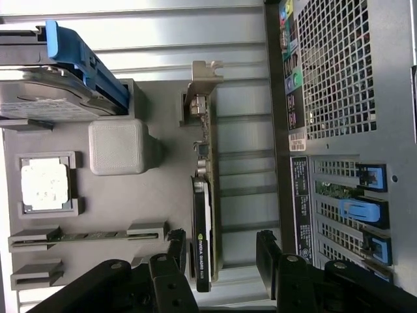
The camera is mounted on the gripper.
the grey holder tray located at (131, 203) z distance from camera: 27.2 centimetres
the CPU located at (45, 183) camera distance: 25.0 centimetres
distance between the CPU located at (45, 183) and the memory stick located at (85, 237): 6.6 centimetres
